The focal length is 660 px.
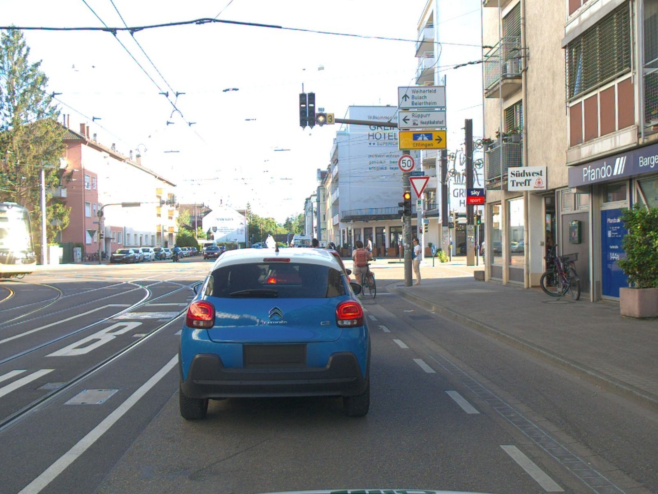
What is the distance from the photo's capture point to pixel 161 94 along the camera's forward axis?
18.1 metres

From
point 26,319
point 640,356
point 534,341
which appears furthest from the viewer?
point 26,319

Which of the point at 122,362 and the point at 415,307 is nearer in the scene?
the point at 122,362

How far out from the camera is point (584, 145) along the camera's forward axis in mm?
13805

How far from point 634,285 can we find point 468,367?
498cm

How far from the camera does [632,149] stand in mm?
12241

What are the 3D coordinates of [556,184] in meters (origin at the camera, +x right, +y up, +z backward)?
(5.85, 1.54, -16.88)

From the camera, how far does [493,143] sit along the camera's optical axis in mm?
20384

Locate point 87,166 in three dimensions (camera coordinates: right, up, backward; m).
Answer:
(-25.43, 8.03, -70.84)

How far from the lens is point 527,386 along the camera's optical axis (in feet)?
23.9

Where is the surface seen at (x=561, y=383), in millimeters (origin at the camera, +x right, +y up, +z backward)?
(2555, -1427, -7239)

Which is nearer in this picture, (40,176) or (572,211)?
(572,211)

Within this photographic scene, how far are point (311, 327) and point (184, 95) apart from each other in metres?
14.0

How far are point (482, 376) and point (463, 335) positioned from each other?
3353 mm

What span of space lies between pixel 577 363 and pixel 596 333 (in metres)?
2.14

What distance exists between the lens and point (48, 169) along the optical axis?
60002mm

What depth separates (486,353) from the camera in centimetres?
932

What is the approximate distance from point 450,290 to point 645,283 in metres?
8.14

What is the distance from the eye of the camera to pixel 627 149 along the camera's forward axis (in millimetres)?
12257

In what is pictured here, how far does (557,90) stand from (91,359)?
510 inches

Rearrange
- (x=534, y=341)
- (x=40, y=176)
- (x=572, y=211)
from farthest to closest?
1. (x=40, y=176)
2. (x=572, y=211)
3. (x=534, y=341)

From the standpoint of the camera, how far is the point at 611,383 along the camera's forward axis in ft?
23.0
